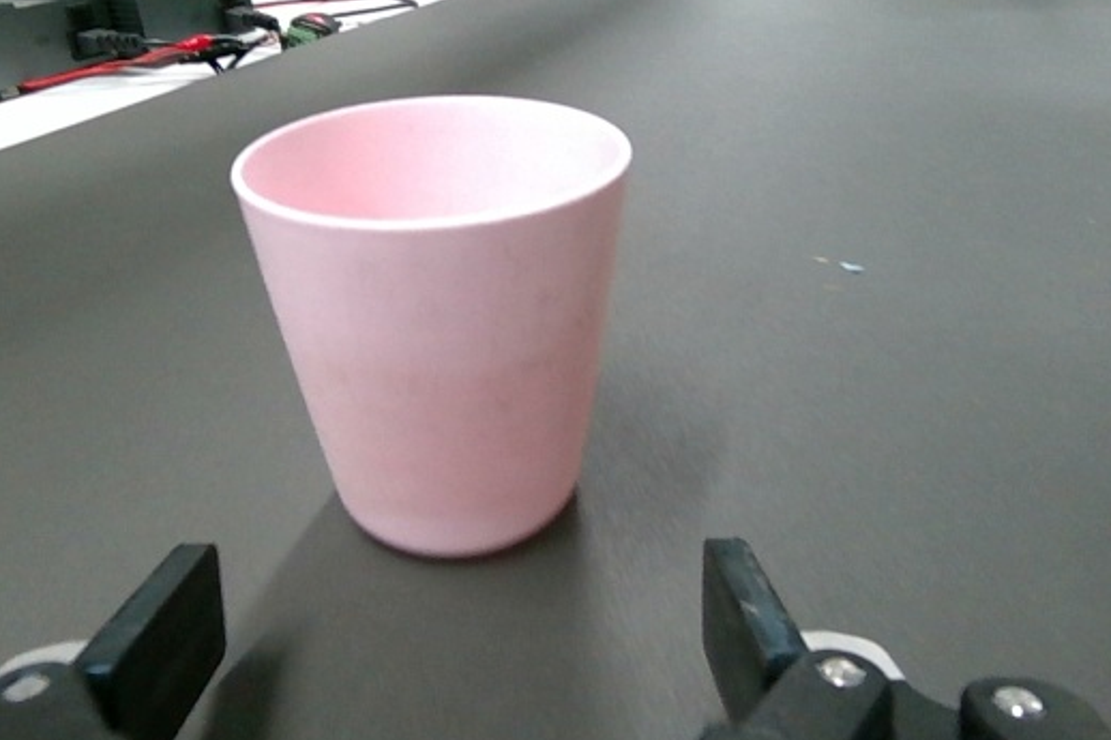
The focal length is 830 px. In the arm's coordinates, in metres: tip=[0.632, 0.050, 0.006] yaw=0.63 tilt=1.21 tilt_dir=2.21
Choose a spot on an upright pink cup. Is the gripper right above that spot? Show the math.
Upright pink cup: at (436, 320)
Going straight down, the gripper lands at: (467, 598)
Error right in the picture ~ -0.001 m
Error up in the picture ~ 0.001 m
Picture right, in the arm's axes = (cos(yaw), sin(yaw)) = (cos(0.63), sin(0.63)) = (0.808, 0.589)
Picture up, in the arm's axes = (-sin(yaw), cos(yaw)) = (-0.589, 0.808)
Move = error right * picture right + error up * picture up = -0.001 * (0.808, 0.589) + 0.001 * (-0.589, 0.808) = (-0.001, 0.000) m
Target = tip + move = (0.632, 0.050) + (-0.001, 0.000) = (0.631, 0.050) m
Distance to move = sqrt((-0.001)**2 + 0.000**2) = 0.001 m
Lined up (within 0.02 m)? 0.001 < 0.02, so yes
